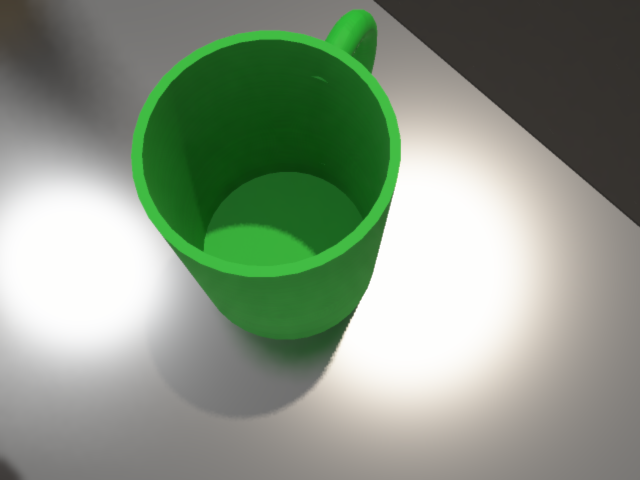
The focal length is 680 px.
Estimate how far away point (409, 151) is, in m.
0.294
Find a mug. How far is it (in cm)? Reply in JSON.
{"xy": [273, 173], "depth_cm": 28.7}
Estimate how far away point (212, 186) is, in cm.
26.4
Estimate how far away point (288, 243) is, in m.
0.277
